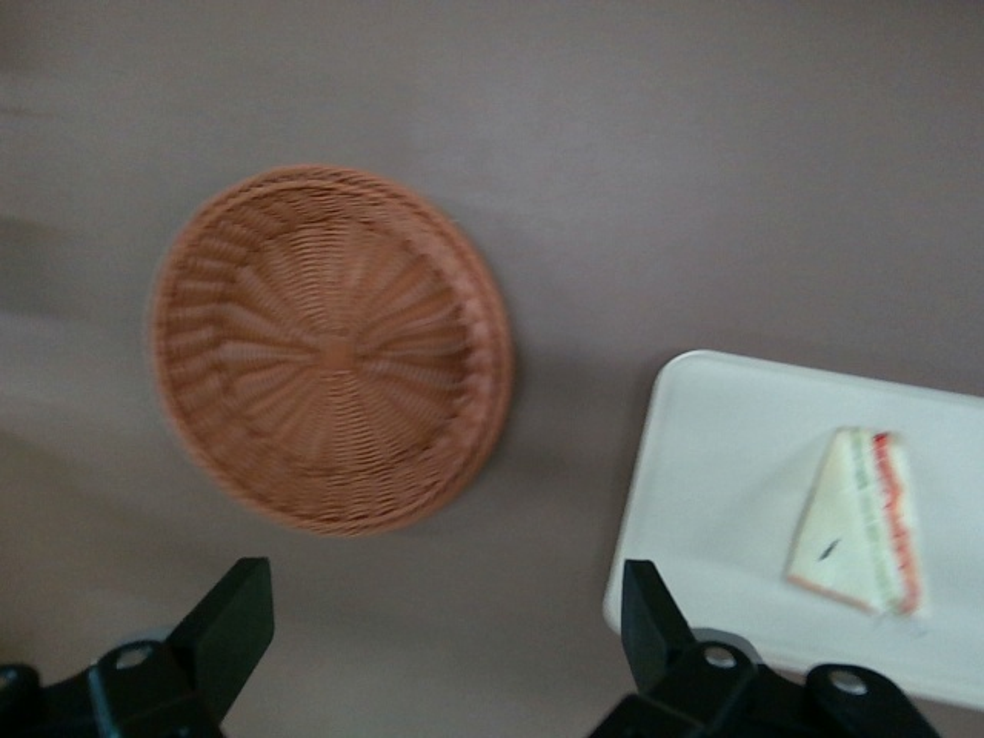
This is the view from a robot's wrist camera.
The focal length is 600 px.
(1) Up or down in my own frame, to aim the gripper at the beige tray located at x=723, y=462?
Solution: down
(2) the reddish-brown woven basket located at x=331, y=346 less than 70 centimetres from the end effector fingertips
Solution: Yes
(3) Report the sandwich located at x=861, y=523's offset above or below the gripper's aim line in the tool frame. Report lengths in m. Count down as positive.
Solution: 0.11
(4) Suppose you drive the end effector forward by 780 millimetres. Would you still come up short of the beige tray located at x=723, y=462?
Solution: No
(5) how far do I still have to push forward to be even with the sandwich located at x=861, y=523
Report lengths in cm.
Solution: 29
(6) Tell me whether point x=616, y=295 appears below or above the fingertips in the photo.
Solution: Above
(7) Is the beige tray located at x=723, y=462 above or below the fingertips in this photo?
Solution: Above
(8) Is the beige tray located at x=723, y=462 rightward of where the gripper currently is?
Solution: Yes
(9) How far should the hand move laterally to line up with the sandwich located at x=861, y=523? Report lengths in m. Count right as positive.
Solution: 0.30
